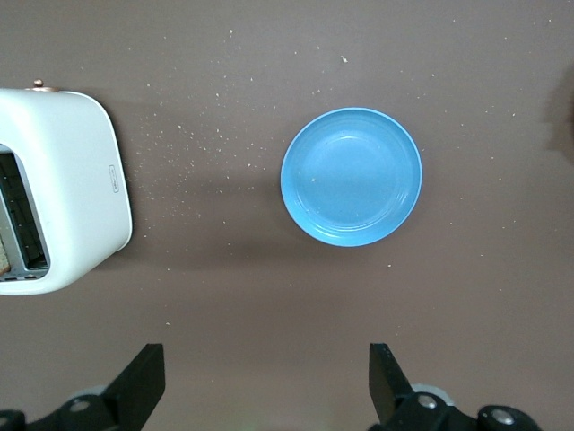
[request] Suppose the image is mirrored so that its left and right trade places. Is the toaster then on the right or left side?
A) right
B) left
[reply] A) right
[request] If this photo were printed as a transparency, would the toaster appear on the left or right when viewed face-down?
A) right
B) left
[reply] A) right
